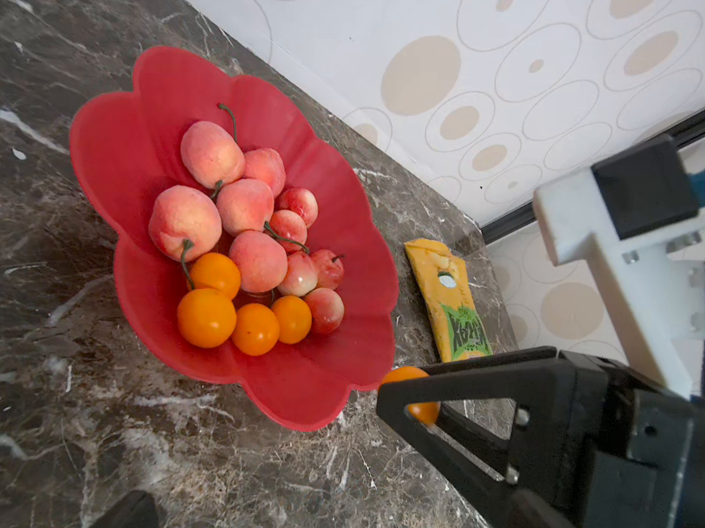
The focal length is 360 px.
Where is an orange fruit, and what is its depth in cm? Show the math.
Pixel: (207, 317)
Endpoints: (177, 319), (236, 316)
Size in pixels = √((236 − 177)² + (319 − 316)²) = 59 px
Real size ≈ 3.2 cm
Distance = focal length × real size ÷ size in pixels = 360 × 3.2 ÷ 59 = 19.5 cm
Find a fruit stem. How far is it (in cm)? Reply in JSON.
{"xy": [186, 242], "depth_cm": 21.3}
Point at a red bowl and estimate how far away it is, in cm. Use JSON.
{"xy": [129, 128], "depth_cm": 20.1}
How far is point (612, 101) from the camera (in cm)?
55.2
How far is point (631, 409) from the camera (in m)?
0.108
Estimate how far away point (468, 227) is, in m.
0.714
